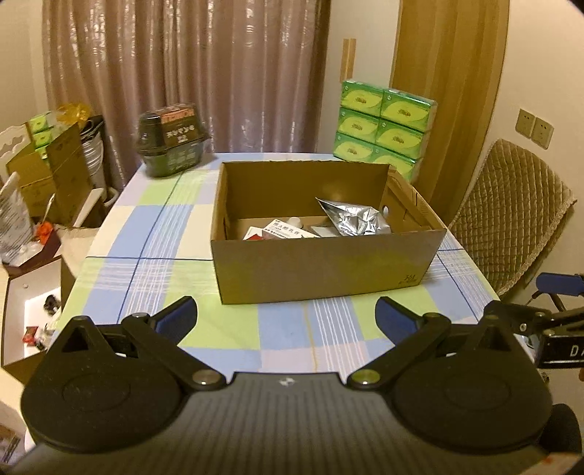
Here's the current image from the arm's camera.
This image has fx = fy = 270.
Looking at this photo, what's the depth of the dark green package at <173, 144>? Somewhere near 24.2 inches.
The crumpled silver foil pouch at <352, 219>: more than 10 inches from the lens or not? Answer yes or no. Yes.
Tell me which of the open cardboard box at <321, 266> and the padded chair at <511, 212> is more distant from the lens. The farther one is the padded chair.
Where along the depth axis is the spot at <392, 76>, counting from the camera? Close to 27.4 inches.
Please report the distance between the lens and the spot at <266, 301>. The spot at <266, 301> sits about 15.3 inches away.
From the camera's viewpoint, is the spot at <399, 259> closer in than the spot at <438, 45>? Answer yes or no. Yes.
Camera-wise, the spot at <294, 15> or the spot at <343, 309>, which is closer? Looks like the spot at <343, 309>.
How far is the padded chair at <511, 212> located from the crumpled silver foil pouch at <352, 219>? Approximately 27.9 inches.
